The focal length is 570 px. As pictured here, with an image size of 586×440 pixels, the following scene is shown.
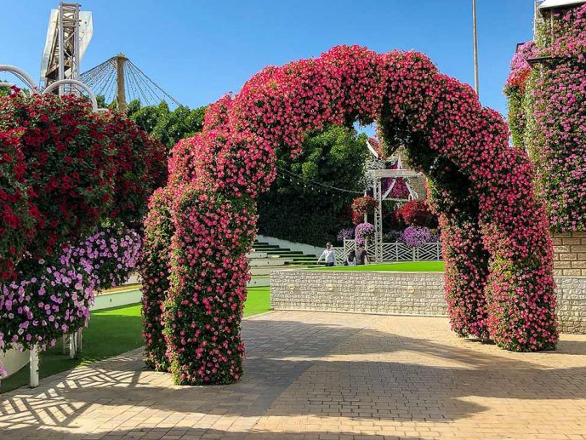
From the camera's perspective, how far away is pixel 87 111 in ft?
20.0

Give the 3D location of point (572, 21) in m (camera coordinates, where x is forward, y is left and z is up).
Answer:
(13.91, -6.54, 4.66)

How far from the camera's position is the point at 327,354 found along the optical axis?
10.3 meters

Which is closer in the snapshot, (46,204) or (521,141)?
(46,204)

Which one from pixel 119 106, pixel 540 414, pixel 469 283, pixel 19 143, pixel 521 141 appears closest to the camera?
pixel 19 143

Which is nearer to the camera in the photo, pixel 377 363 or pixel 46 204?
pixel 46 204

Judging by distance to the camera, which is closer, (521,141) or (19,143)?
(19,143)

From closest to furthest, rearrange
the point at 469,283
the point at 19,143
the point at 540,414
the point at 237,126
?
1. the point at 19,143
2. the point at 540,414
3. the point at 237,126
4. the point at 469,283

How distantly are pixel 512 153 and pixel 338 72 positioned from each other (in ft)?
11.2

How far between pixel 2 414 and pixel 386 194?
30.3 m

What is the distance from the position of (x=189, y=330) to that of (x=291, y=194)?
27953 mm

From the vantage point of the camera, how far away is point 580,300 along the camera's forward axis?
42.0 ft

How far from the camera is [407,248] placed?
31.1 metres

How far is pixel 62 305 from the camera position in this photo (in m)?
5.88

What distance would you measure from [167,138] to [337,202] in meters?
11.6

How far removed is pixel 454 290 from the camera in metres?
11.6

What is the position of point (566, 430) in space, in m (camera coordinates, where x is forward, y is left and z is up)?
(5.92, -2.70, -2.09)

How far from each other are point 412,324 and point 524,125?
7035mm

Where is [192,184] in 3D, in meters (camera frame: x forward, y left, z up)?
(7.95, 1.41, 0.50)

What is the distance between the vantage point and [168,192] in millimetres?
8161

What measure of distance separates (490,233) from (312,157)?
82.0 ft

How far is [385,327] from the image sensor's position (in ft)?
46.2

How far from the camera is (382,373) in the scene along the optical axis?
8.72 meters
